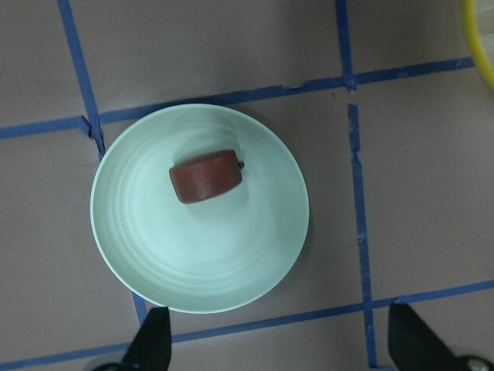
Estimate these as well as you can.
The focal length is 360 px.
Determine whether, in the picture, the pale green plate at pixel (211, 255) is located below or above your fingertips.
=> above
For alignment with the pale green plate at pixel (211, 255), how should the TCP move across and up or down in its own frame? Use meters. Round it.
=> left 0.05 meters / down 0.03 meters
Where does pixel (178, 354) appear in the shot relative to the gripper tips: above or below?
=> below
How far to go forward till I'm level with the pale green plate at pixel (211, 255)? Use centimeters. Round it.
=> 20 centimeters
